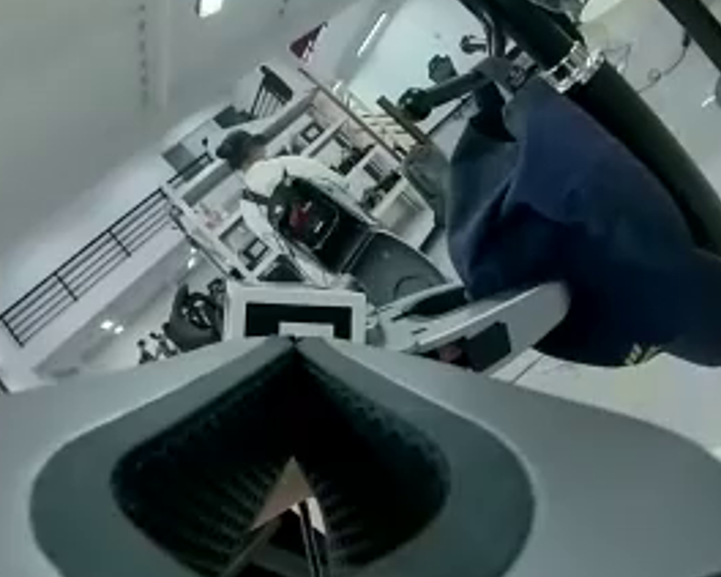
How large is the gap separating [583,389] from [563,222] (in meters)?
1.359

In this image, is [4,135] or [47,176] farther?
[47,176]

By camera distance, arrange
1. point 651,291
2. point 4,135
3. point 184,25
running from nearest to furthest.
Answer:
point 651,291 → point 4,135 → point 184,25

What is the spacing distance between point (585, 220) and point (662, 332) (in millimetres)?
76

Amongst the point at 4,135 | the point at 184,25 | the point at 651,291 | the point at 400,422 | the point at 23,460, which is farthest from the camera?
the point at 184,25

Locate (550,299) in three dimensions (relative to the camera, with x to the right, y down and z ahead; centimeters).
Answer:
(10.6, 1.0, 23.5)

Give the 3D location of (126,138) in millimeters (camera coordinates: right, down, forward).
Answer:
(-2108, -1244, 3179)

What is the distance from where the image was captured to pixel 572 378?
144.8 cm

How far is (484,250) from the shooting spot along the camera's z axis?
0.252 m

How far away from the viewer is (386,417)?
8.6cm

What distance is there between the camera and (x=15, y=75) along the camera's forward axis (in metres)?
1.694

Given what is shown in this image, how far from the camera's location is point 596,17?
4.359 feet

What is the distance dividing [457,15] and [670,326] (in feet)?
15.182

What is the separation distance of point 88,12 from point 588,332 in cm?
280.5

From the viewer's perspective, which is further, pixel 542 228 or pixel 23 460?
pixel 542 228

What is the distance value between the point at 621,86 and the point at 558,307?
0.180 metres

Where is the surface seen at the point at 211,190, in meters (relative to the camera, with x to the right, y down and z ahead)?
(-1.142, -0.712, 2.986)

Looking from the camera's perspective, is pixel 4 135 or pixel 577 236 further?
pixel 4 135

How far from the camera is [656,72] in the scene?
83.97 inches

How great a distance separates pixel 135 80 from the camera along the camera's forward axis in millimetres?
2745

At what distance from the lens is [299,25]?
11.375ft

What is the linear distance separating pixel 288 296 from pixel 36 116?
310.3cm

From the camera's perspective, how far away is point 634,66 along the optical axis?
242.5 cm
